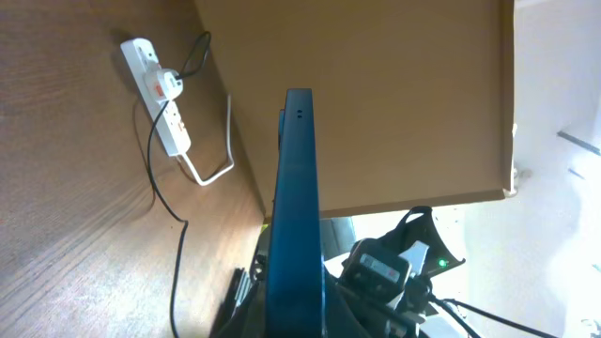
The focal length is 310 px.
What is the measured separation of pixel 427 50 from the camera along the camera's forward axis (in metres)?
0.80

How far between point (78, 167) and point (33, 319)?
169mm

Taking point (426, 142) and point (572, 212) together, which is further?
point (572, 212)

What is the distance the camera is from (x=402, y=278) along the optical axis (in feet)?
0.75

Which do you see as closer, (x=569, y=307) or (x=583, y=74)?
(x=583, y=74)

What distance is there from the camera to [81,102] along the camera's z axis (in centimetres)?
39.5

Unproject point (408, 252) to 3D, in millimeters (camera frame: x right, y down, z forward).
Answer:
(91, 70, 258)

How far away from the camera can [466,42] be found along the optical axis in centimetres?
78.6

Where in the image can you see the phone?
(298, 207)

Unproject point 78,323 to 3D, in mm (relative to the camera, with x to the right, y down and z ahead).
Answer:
(-246, 170, 333)

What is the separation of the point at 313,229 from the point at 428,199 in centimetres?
97.5

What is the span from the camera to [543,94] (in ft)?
7.57

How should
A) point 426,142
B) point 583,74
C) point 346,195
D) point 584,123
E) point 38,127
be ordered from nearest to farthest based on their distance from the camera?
point 38,127
point 426,142
point 346,195
point 583,74
point 584,123

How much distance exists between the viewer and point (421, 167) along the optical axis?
3.058 feet

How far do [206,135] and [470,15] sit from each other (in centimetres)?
72.6

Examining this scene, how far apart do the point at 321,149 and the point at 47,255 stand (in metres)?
0.73

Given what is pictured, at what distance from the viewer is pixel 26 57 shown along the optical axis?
337 mm

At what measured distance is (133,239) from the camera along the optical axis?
1.444ft
